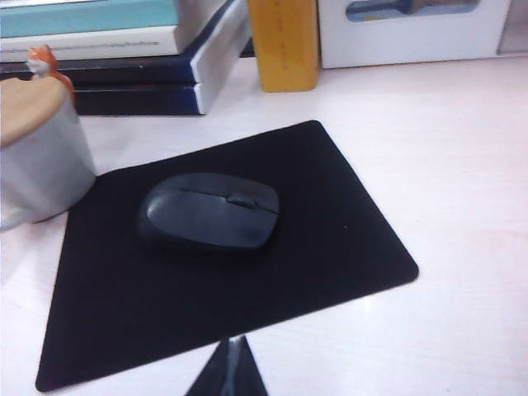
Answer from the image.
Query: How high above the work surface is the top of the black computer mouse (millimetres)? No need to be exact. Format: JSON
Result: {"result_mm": 37}
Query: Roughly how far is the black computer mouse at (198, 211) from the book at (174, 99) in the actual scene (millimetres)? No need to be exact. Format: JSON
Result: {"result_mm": 185}
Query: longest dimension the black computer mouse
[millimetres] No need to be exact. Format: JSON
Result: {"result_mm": 91}
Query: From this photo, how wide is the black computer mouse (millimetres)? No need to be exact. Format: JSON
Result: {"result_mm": 53}
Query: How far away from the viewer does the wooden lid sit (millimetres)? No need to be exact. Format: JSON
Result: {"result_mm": 262}
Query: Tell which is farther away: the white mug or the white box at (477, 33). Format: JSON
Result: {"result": "white box"}
